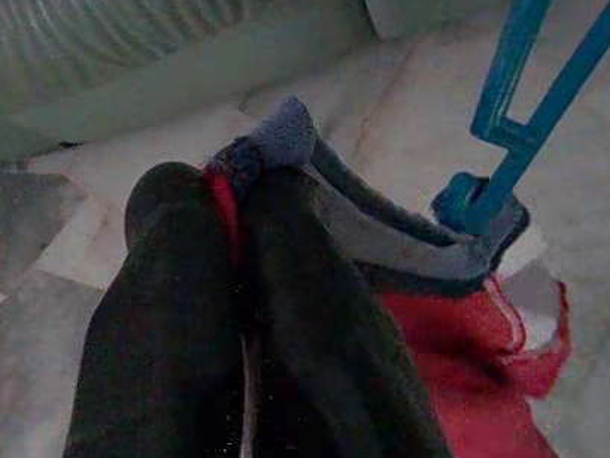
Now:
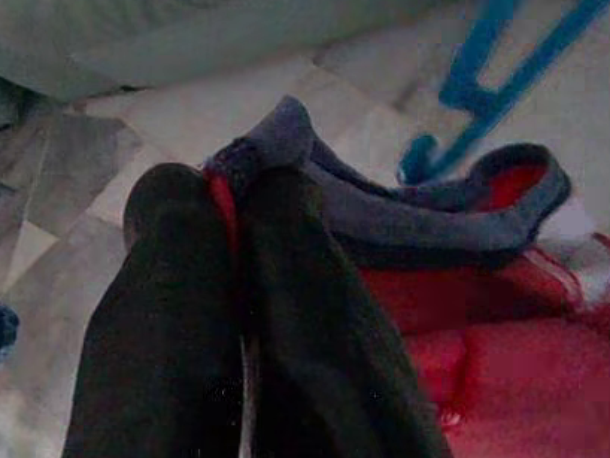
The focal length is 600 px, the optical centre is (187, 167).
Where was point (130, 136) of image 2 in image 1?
[73, 190]
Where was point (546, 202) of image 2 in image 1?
moved
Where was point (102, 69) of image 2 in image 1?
[41, 128]
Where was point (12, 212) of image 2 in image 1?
out of view
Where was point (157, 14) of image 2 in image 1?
[90, 75]
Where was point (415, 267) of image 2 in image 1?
moved
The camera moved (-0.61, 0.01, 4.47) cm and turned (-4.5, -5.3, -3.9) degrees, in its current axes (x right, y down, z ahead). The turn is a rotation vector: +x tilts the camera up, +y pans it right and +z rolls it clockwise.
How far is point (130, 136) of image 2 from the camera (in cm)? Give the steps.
In image 1: (73, 190)
Lens distortion: small
Corrected for the turn = (73, 190) rotated by (4.5, 5.3, 3.9) degrees = (130, 137)
Parallax in y = 137 - 136 = 1 px, too small to triangulate
Depth ≈ 92.2 cm
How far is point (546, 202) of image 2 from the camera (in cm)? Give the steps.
In image 1: it moved, so can't triangulate
Depth ≈ 16.4 cm
